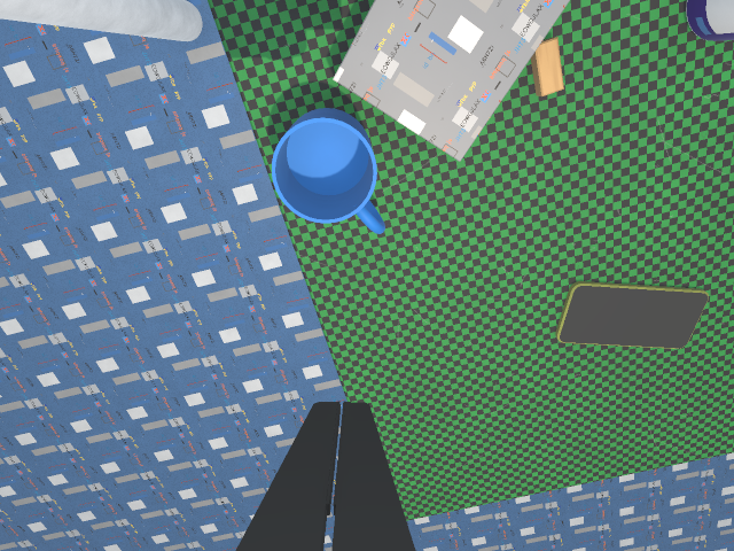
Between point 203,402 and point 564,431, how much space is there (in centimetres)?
134.6

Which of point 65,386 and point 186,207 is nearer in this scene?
point 186,207

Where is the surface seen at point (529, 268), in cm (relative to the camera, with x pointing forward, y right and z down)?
(48.0, 17.3, -0.8)

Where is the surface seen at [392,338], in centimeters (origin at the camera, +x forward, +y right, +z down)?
(51.1, 2.9, 7.1)

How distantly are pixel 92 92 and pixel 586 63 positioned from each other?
121.7cm

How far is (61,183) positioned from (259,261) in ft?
1.899

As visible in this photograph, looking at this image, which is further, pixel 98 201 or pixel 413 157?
pixel 98 201

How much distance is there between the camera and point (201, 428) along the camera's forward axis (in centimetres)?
165.8

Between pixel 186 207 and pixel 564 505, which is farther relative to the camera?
pixel 564 505

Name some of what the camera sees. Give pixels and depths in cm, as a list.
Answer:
- block [547,68]: 38.3 cm
- mug [327,169]: 42.2 cm
- phone [630,315]: 50.1 cm
- box [444,61]: 34.3 cm

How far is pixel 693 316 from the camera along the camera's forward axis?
50.6cm

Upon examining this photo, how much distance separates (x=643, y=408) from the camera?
0.572 meters

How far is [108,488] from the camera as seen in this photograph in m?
1.767

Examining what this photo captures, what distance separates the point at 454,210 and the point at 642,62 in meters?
0.205

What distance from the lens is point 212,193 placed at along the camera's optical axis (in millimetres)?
1289

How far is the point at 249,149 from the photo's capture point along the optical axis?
4.073ft

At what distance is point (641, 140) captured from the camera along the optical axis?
16.83 inches

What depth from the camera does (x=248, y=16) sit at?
37.0 cm
